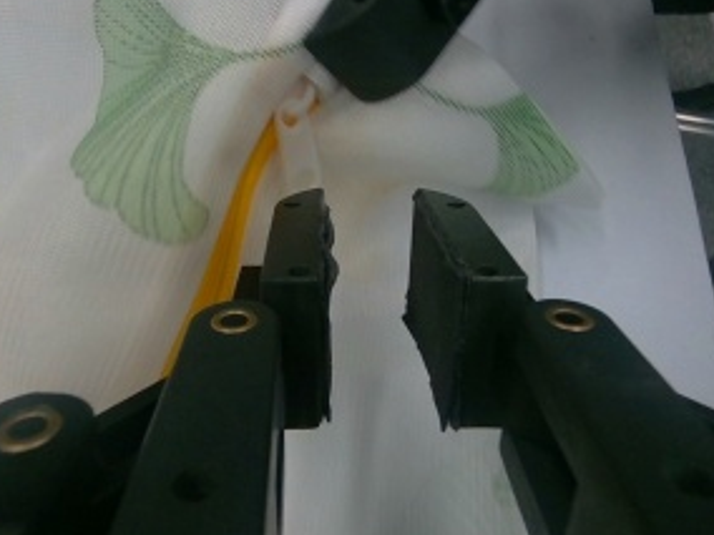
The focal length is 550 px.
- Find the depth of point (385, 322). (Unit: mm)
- 137 millimeters
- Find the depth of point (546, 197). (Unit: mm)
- 160 millimeters
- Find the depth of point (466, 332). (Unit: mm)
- 77 millimeters
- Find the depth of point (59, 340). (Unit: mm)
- 130 millimeters
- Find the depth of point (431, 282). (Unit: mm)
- 90 millimeters
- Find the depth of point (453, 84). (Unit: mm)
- 140 millimeters
